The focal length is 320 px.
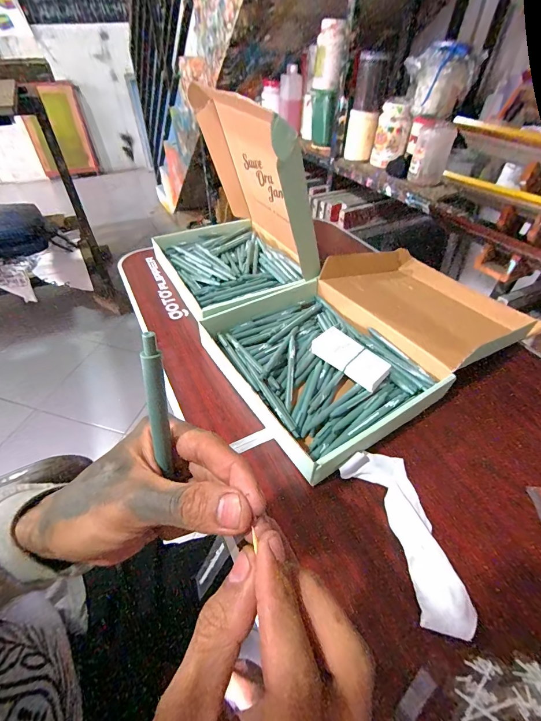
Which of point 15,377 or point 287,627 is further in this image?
point 15,377

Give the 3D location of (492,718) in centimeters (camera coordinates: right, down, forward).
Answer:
(18.0, 29.0, 26.1)

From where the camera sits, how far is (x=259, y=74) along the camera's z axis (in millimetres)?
1253

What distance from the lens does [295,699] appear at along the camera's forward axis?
0.109m

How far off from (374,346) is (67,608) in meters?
0.558

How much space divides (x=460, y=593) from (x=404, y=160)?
1019mm

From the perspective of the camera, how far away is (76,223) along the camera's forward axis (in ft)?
5.311

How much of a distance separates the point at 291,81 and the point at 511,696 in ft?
5.225

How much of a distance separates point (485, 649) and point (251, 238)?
749 mm

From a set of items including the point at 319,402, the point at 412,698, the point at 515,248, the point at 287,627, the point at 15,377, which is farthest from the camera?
the point at 15,377

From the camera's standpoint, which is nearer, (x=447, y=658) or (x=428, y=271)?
(x=447, y=658)

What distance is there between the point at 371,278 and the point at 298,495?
0.480m

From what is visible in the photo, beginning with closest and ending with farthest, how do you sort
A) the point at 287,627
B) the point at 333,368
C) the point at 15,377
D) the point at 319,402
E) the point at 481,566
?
1. the point at 287,627
2. the point at 481,566
3. the point at 319,402
4. the point at 333,368
5. the point at 15,377

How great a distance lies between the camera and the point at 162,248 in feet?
2.375

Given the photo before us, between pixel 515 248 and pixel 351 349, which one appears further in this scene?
pixel 515 248

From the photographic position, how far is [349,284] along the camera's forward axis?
0.647 m

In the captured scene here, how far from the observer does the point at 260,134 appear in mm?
574

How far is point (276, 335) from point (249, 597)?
0.431 m

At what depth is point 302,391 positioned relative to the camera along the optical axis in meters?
0.469

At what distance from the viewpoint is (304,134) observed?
1.240 m

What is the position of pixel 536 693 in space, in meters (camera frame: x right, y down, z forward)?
(0.224, 0.280, 0.272)

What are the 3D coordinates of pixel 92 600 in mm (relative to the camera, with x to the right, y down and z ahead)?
(-230, 309, 416)

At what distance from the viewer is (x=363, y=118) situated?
3.272ft
